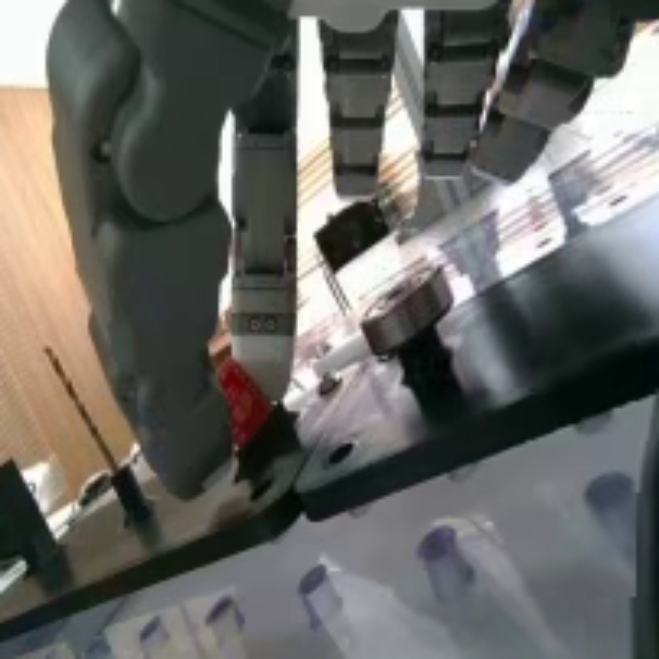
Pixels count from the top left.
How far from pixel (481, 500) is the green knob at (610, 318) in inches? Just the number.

not visible

Which is closer to where the photo was taken from, pixel (262, 510) or pixel (344, 592)?

pixel (344, 592)

Is pixel (409, 383) less than 3 inches away from where the picture was taken? (Y/N)

N

